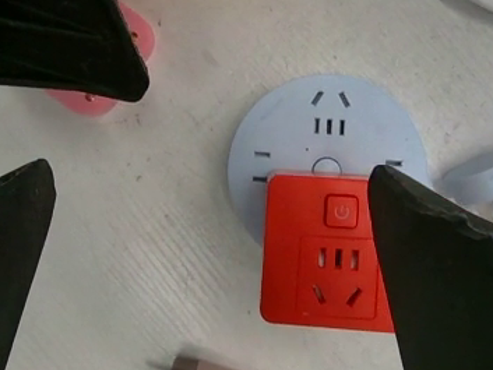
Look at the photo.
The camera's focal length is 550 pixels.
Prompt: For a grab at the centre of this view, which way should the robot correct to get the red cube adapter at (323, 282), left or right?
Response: right

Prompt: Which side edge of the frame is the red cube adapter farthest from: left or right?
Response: left

